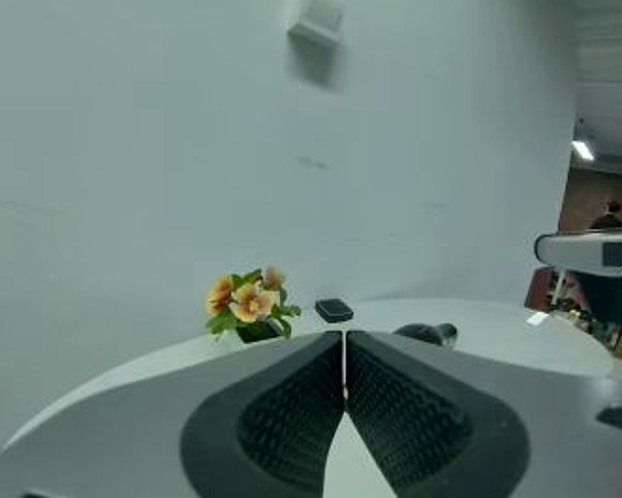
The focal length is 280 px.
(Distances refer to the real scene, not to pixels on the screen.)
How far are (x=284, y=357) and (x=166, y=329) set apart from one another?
0.462 m

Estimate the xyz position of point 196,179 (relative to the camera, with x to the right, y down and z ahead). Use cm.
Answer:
(-18.0, -10.4, 42.1)

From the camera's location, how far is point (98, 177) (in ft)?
1.159

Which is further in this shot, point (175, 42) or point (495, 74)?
point (495, 74)

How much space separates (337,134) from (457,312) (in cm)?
54.6

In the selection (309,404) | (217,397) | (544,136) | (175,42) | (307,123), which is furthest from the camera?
(544,136)

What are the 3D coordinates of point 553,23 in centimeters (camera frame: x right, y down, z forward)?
(123.7, -111.6, 85.2)

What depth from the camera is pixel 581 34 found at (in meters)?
1.230

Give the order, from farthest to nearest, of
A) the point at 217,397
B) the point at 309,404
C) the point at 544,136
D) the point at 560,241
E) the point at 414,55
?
1. the point at 544,136
2. the point at 414,55
3. the point at 560,241
4. the point at 309,404
5. the point at 217,397

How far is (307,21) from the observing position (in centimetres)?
36.8

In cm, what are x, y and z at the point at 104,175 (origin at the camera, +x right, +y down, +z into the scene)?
(-29.8, -9.3, 35.6)

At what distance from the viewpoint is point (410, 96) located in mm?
562

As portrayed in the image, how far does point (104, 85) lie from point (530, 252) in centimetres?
172.5

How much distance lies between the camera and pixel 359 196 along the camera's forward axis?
58.1 cm

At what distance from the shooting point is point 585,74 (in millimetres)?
1706

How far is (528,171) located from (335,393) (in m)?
1.333

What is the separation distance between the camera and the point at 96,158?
0.343m

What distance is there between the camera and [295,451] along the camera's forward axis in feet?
0.282

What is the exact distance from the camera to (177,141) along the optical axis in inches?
15.30

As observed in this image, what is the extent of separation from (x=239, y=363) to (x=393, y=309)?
632 millimetres

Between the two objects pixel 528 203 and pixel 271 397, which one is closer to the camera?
pixel 271 397

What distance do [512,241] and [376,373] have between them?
127.6 centimetres

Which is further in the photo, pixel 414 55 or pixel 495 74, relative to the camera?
pixel 495 74
